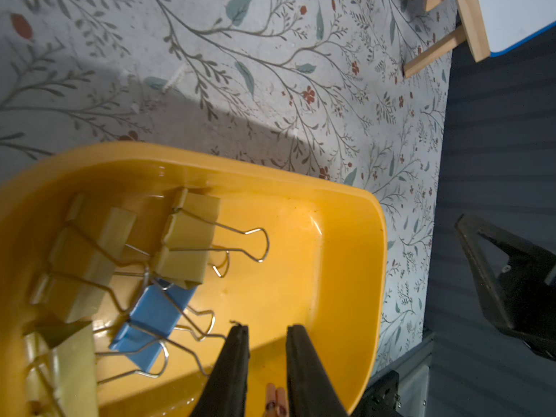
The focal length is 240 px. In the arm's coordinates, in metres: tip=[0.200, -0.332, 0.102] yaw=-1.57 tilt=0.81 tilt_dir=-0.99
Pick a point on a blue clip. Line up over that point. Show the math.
Blue clip: at (155, 313)
Spot straight below the gripper: (195, 288)
Offset right in the image ~ -0.020 m
Offset up in the image ~ -0.010 m
Image right, in the arm's axes = (cos(yaw), sin(yaw)) = (cos(-1.57), sin(-1.57)) = (0.001, -1.000)
Image up, in the arm's axes = (-sin(yaw), cos(yaw)) = (1.000, 0.001)
Move = offset right * image right + offset up * image up = -0.020 * (0.001, -1.000) + (-0.010) * (1.000, 0.001) = (-0.010, 0.020) m
Goal = tip + move = (0.200, -0.332) + (-0.010, 0.020) = (0.190, -0.312) m
Length of the move = sqrt((-0.010)**2 + 0.020**2) = 0.022 m
Lined up before moving (within 0.02 m)? 0.022 >= 0.02, so no
